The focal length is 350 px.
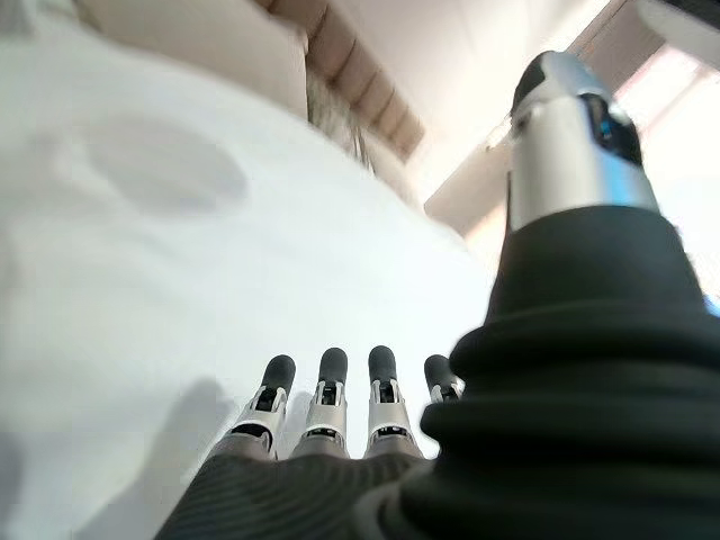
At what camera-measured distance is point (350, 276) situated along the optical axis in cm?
35.7

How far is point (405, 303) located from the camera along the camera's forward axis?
39.5cm

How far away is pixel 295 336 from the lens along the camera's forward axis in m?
0.259

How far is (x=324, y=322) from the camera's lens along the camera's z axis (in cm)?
28.7

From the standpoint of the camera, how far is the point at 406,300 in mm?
399

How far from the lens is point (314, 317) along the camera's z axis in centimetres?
28.3

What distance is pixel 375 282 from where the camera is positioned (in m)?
0.380

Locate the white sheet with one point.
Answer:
(169, 258)

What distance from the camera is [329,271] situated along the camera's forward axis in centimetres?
34.1

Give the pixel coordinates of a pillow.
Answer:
(203, 39)
